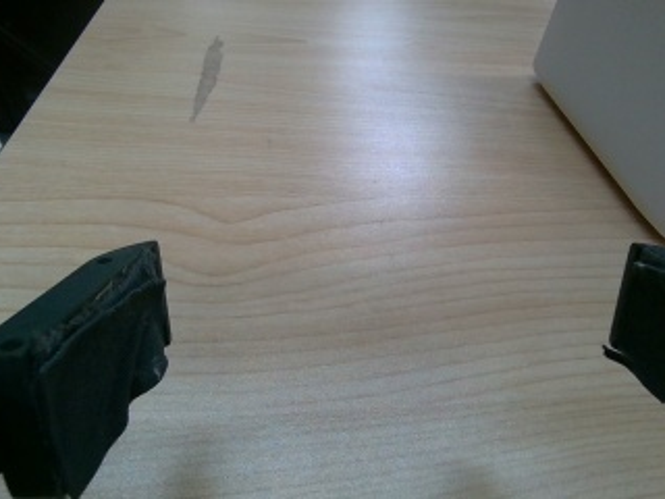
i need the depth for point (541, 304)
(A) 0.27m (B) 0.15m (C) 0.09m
(B)
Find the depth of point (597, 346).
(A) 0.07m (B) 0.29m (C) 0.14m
(C)
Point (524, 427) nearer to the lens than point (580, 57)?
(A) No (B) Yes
(B)
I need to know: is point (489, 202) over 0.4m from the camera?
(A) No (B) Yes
(A)
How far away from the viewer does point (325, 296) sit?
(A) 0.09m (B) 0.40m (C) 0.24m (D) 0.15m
(D)
